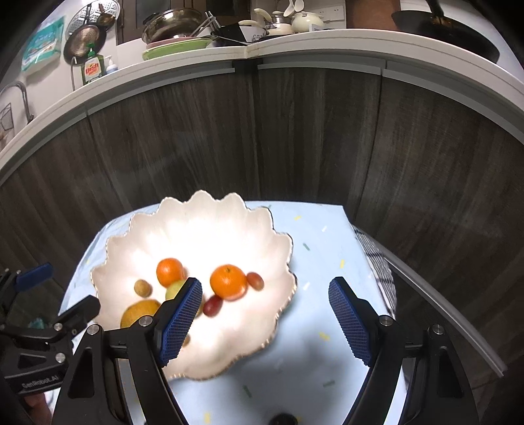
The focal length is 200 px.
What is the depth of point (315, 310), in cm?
23.5
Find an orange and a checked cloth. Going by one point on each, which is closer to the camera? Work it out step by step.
Orange: at (228, 281), depth ≈ 23.2 cm
Checked cloth: at (377, 262), depth ≈ 27.9 cm
Comparison: 23.2 < 27.9
Closer: orange
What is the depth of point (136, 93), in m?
0.319
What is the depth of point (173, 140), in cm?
44.7
